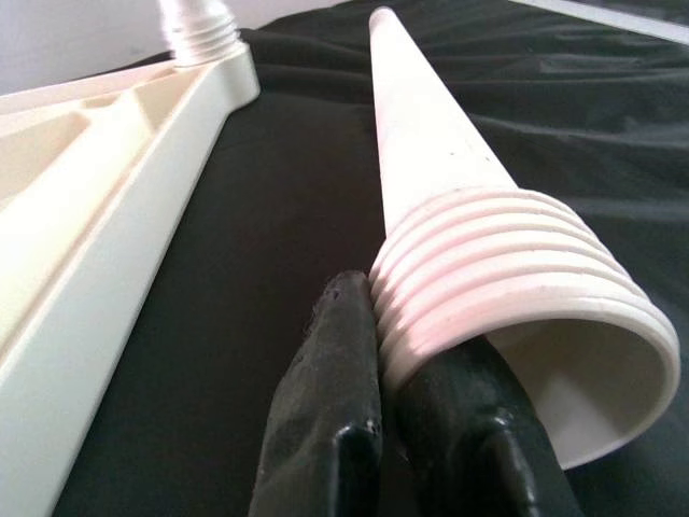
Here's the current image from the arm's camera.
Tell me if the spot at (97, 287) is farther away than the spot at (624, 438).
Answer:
Yes
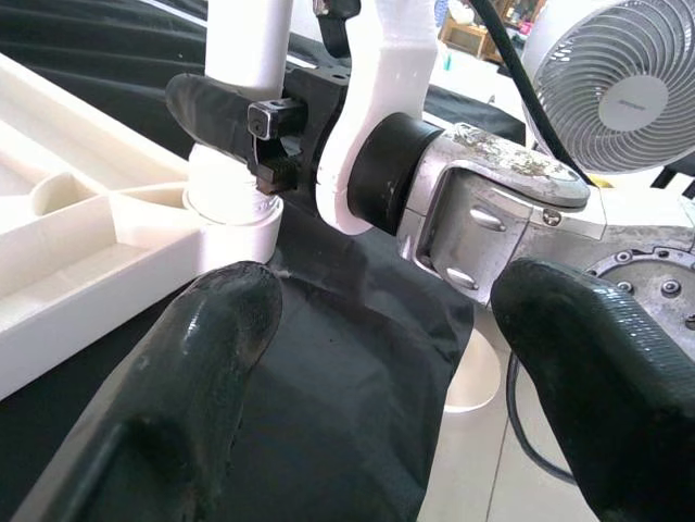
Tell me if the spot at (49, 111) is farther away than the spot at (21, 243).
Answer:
Yes
